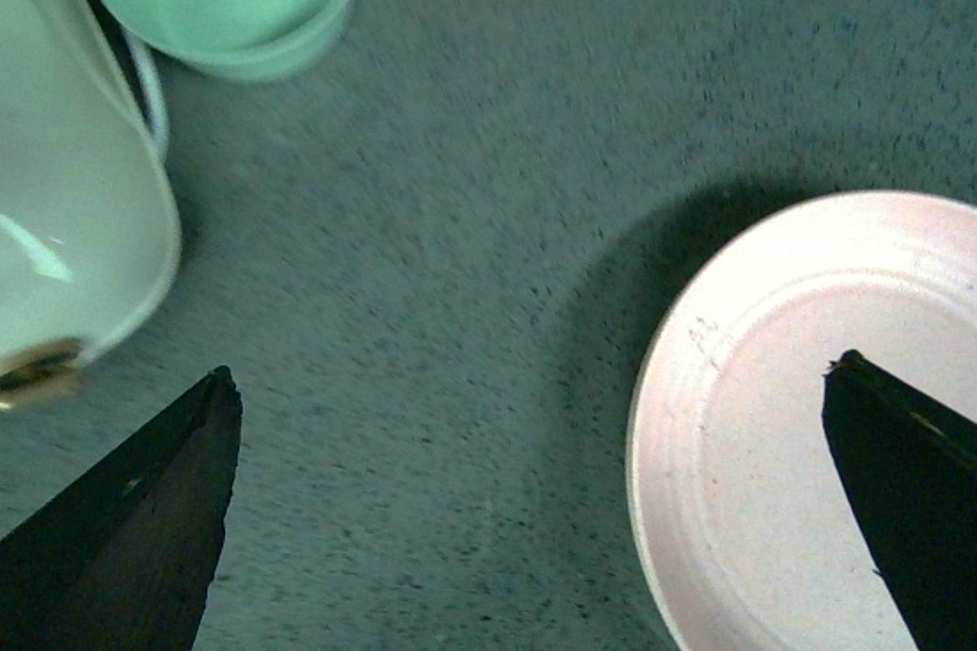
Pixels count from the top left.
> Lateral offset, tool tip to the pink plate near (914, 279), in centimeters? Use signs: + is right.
19
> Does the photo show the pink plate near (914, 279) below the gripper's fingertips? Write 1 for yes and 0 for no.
0
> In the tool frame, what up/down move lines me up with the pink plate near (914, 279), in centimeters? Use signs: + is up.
-10
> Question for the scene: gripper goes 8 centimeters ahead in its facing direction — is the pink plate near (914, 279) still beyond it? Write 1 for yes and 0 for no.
1
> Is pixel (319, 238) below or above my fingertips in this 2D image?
above
